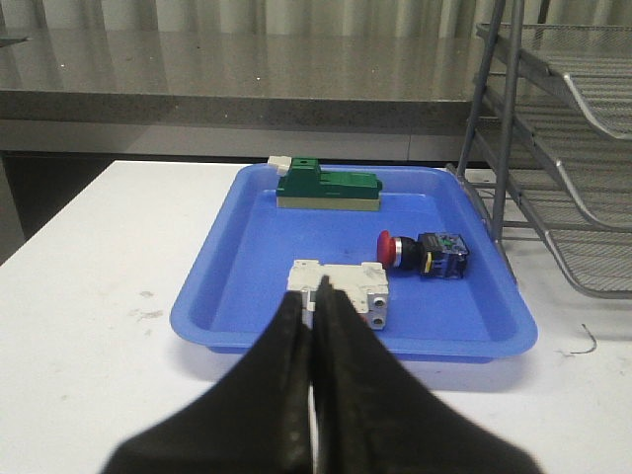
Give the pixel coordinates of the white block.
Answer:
(337, 286)

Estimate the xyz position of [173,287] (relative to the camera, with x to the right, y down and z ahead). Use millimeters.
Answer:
(-124, 61, 422)

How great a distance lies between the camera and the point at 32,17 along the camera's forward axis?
3.961 feet

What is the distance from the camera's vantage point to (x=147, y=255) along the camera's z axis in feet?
1.54

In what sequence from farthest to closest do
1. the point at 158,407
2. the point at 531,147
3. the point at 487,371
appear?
the point at 531,147, the point at 487,371, the point at 158,407

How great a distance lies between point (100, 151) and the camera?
2.258 ft

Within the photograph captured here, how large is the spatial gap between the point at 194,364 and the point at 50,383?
9.2 cm

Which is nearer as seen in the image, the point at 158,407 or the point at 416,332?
the point at 158,407

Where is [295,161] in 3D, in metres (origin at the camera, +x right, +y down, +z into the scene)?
(-0.024, -0.063, 0.554)

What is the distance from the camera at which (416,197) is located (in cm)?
58.7

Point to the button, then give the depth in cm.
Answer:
(423, 252), 42.9 cm

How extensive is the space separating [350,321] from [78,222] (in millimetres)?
503

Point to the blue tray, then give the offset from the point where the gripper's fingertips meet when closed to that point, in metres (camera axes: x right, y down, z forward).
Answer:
(227,252), offset (-0.081, -0.001, 0.331)

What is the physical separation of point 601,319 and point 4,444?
429mm

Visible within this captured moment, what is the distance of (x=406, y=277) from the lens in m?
0.44

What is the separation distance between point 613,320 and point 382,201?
0.26 meters

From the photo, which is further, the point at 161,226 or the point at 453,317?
the point at 161,226

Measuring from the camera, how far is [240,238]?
0.49 meters

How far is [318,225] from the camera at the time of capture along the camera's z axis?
52.2cm

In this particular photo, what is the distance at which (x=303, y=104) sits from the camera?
2.116 ft
